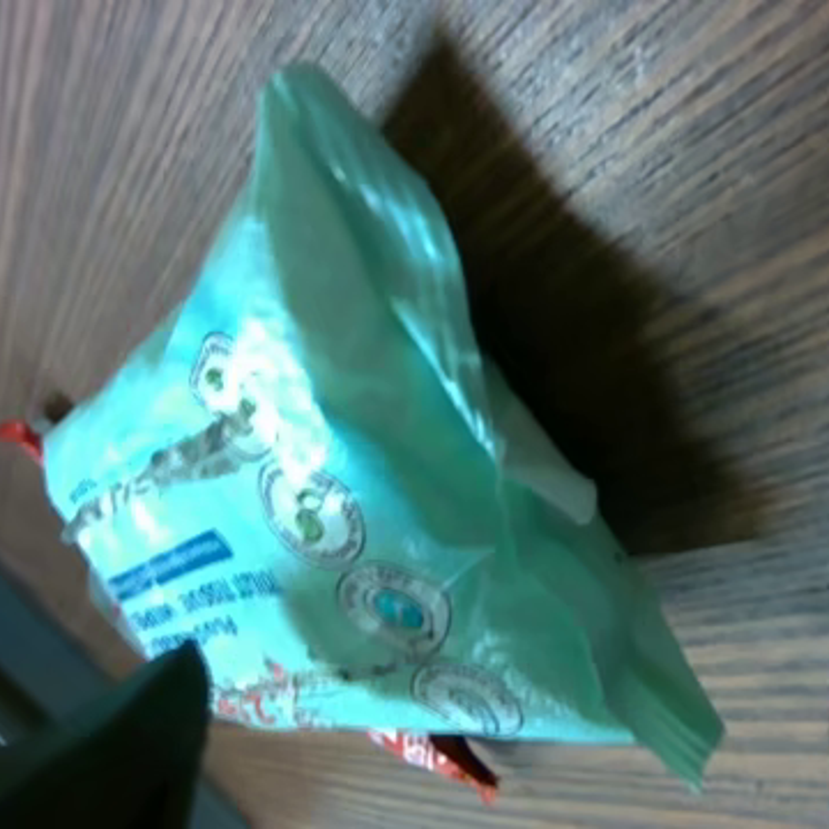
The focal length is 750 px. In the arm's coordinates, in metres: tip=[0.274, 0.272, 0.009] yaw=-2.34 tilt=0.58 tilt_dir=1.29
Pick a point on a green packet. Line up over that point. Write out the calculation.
Green packet: at (325, 503)
Going straight down, the gripper lands at: (523, 686)
Offset right in the image ≈ -0.022 m
Offset up in the image ≈ 0.026 m
Image right, in the arm's axes = (cos(yaw), sin(yaw)) = (cos(-2.34), sin(-2.34)) = (-0.696, -0.718)
Image up, in the arm's axes = (-sin(yaw), cos(yaw)) = (0.718, -0.696)
Move = offset right × image right + offset up × image up = -0.022 × (-0.696, -0.718) + 0.026 × (0.718, -0.696) = (0.034, -0.002) m
Target = tip + move = (0.274, 0.272) + (0.034, -0.002) = (0.308, 0.270) m
Length of the move = √(0.034² + (-0.002)²) = 0.034 m
Lined up before moving (within 0.02 m)? 0.034 ≥ 0.02, so no
